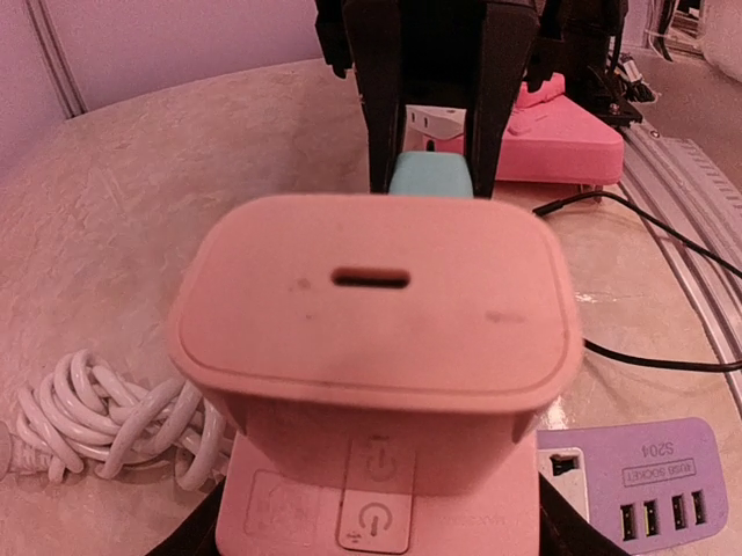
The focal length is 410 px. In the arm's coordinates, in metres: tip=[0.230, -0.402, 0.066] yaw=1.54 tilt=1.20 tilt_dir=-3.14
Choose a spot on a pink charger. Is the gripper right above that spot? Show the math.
Pink charger: pixel (383, 342)
Where the gripper would land: (377, 481)
Error right in the picture ≈ 0.008 m
Error up in the picture ≈ -0.001 m
Picture right, in the arm's axes = (cos(yaw), sin(yaw)) = (cos(1.54), sin(1.54)) = (0.031, 1.000)
Picture up, in the arm's axes = (-sin(yaw), cos(yaw)) = (-1.000, 0.031)
Move = error right · picture right + error up · picture up = 0.008 · (0.031, 1.000) + (-0.001) · (-1.000, 0.031) = (0.001, 0.008) m
Target = tip + move = (0.230, -0.402) + (0.001, 0.008) = (0.231, -0.394) m
Distance to move = √(0.001² + 0.008²) = 0.008 m
Lined up (within 0.02 m)? 0.008 < 0.02, so yes
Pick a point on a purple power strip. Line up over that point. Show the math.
Purple power strip: pixel (653, 474)
Where the gripper would land: (377, 481)
Error right in the picture ≈ 0.093 m
Error up in the picture ≈ -0.005 m
Picture right, in the arm's axes = (cos(yaw), sin(yaw)) = (cos(1.54), sin(1.54)) = (0.031, 1.000)
Picture up, in the arm's axes = (-sin(yaw), cos(yaw)) = (-1.000, 0.031)
Move = error right · picture right + error up · picture up = 0.093 · (0.031, 1.000) + (-0.005) · (-1.000, 0.031) = (0.008, 0.093) m
Target = tip + move = (0.230, -0.402) + (0.008, 0.093) = (0.238, -0.309) m
Distance to move = √(0.008² + 0.093²) = 0.093 m
Lined up to begin with (within 0.02 m)? 0.093 ≥ 0.02, so no
